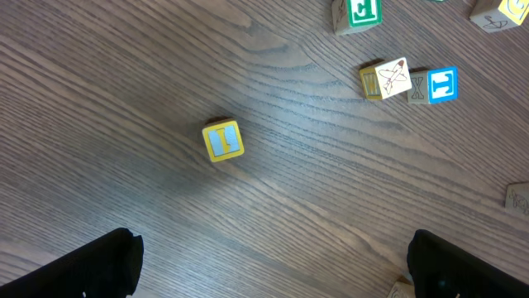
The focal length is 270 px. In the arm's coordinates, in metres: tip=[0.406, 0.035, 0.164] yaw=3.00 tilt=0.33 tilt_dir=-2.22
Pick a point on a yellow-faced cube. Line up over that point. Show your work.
Yellow-faced cube: pixel (221, 132)
Where the gripper would land: (236, 155)
Offset right in the image ≈ -0.015 m
Offset up in the image ≈ 0.025 m
Image right, in the arm's axes = (cos(yaw), sin(yaw)) = (cos(3.00), sin(3.00)) = (-0.990, 0.141)
Image up, in the arm's axes = (-sin(yaw), cos(yaw)) = (-0.141, -0.990)
Move = offset right × image right + offset up × image up = -0.015 × (-0.990, 0.141) + 0.025 × (-0.141, -0.990) = (0.011, -0.027) m
New position = tip + move = (0.406, 0.035) + (0.011, -0.027) = (0.417, 0.008) m
Distance to move = √(0.011² + (-0.027)²) = 0.029 m
Lined up to begin with (within 0.02 m)? 0.029 ≥ 0.02, so no
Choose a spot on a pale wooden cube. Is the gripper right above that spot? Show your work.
Pale wooden cube: pixel (517, 199)
Where the gripper would land: (236, 155)
Offset right in the image ≈ 0.316 m
Offset up in the image ≈ -0.055 m
Image right, in the arm's axes = (cos(yaw), sin(yaw)) = (cos(3.00), sin(3.00)) = (-0.990, 0.141)
Image up, in the arm's axes = (-sin(yaw), cos(yaw)) = (-0.141, -0.990)
Move = offset right × image right + offset up × image up = 0.316 × (-0.990, 0.141) + (-0.055) × (-0.141, -0.990) = (-0.305, 0.099) m
New position = tip + move = (0.406, 0.035) + (-0.305, 0.099) = (0.101, 0.134) m
Distance to move = √((-0.305)² + 0.099²) = 0.321 m
Lined up (within 0.02 m)? 0.321 ≥ 0.02, so no
